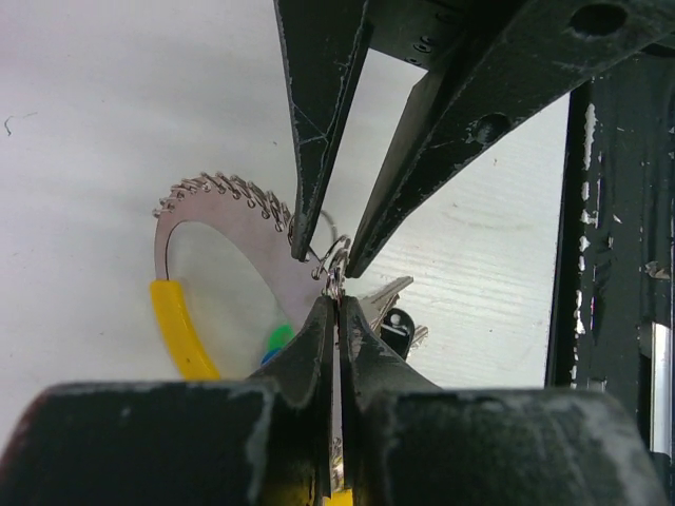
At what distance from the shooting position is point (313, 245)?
21.8 cm

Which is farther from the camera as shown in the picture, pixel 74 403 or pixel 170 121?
pixel 170 121

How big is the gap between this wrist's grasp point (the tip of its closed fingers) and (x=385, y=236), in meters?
0.034

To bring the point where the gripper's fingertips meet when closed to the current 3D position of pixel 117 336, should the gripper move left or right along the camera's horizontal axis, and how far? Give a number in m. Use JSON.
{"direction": "left", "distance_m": 0.106}

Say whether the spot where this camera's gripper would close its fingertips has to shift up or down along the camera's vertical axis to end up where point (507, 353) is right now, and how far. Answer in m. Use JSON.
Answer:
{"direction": "down", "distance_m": 0.035}

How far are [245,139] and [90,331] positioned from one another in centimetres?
12.4

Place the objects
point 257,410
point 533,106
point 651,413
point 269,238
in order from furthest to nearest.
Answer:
point 651,413 → point 269,238 → point 533,106 → point 257,410

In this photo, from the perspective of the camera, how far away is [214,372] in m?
0.194

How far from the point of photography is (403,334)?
8.25 inches

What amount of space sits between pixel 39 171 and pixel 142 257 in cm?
7.1

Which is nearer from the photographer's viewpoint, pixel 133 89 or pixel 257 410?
pixel 257 410

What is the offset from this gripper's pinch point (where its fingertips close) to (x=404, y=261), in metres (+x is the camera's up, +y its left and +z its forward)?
(0.014, -0.035, 0.074)

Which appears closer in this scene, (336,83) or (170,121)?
(336,83)

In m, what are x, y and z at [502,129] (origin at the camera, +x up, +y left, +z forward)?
(0.028, -0.036, 0.092)

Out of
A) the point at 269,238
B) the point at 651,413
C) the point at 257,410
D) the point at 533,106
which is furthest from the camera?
the point at 651,413

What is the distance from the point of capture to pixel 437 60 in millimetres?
113

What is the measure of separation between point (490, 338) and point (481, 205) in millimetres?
76

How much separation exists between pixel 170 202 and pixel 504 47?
0.155 metres

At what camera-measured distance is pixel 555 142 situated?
0.833 feet

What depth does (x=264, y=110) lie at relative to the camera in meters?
0.232

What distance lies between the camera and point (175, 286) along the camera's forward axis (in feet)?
0.659

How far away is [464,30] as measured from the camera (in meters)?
0.094

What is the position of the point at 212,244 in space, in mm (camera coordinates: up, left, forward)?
(4, 68, 211)

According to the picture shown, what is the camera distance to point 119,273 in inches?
7.97

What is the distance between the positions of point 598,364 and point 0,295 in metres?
0.307

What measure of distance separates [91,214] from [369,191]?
0.145 meters

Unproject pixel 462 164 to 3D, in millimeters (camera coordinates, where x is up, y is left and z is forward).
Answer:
(22, -30, 104)
